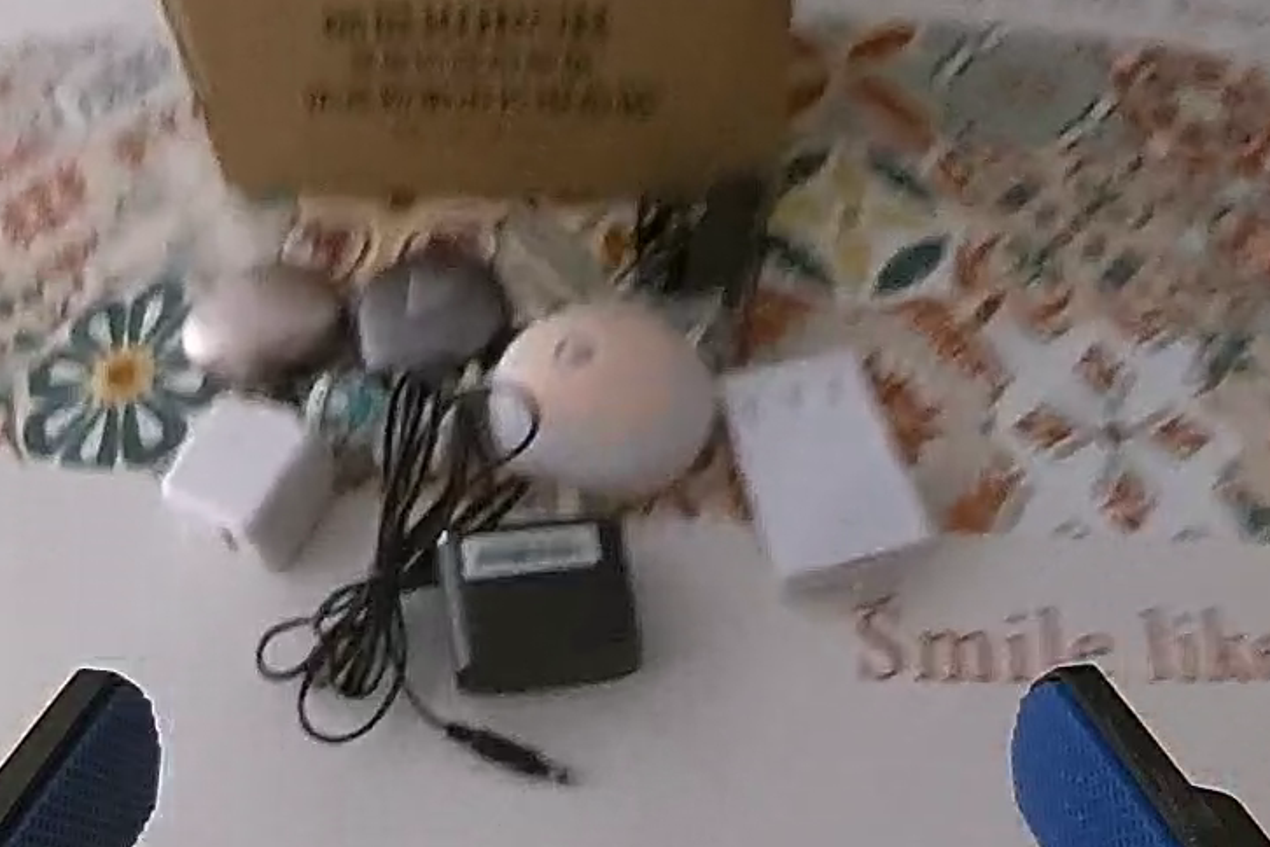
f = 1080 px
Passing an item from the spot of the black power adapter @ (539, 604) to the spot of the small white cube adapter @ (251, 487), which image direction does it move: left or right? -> left
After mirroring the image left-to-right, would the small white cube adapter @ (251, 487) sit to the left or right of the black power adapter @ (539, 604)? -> right
